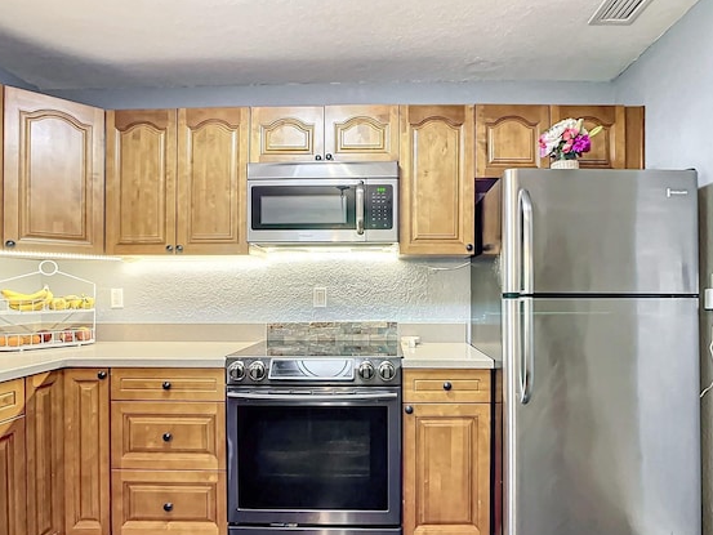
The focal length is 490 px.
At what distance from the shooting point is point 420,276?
2.83 meters

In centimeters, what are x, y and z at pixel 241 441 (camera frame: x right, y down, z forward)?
(-51, 77, 216)

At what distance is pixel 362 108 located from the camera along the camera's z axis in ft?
8.26

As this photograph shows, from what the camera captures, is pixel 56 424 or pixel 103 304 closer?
pixel 56 424

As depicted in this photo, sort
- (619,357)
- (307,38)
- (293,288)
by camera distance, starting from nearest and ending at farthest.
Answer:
(619,357), (307,38), (293,288)

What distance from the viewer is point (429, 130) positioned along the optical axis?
8.18 feet

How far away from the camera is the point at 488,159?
247 cm

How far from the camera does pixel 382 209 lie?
7.92 feet

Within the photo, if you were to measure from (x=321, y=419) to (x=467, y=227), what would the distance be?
117 cm

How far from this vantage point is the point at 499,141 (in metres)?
2.48

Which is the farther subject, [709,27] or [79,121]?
[79,121]

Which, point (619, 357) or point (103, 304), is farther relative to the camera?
point (103, 304)

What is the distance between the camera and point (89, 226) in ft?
8.37

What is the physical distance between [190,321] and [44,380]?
867 millimetres

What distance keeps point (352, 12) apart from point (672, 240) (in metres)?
1.60

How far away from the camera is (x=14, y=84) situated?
2.82m

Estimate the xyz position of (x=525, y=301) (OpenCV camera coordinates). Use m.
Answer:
(0.66, 0.13, 1.88)

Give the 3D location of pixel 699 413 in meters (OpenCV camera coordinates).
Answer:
(1.35, 0.57, 1.86)

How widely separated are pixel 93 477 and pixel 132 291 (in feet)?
3.52

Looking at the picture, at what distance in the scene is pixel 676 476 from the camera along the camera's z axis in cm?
184

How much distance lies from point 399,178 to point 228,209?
0.88 m

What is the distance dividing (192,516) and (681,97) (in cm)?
283

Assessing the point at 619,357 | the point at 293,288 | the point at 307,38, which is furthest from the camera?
the point at 293,288
